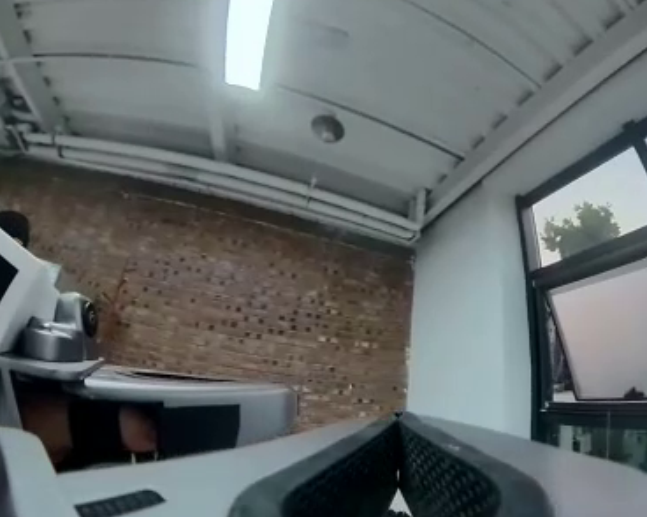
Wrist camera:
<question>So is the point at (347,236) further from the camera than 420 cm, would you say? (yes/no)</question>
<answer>No.</answer>
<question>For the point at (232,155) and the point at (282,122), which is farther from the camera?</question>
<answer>The point at (232,155).</answer>
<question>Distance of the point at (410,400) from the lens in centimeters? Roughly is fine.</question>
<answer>202 cm.</answer>
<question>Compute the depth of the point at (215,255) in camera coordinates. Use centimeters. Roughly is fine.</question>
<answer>227 cm.</answer>
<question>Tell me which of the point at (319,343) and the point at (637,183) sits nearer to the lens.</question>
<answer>The point at (637,183).</answer>
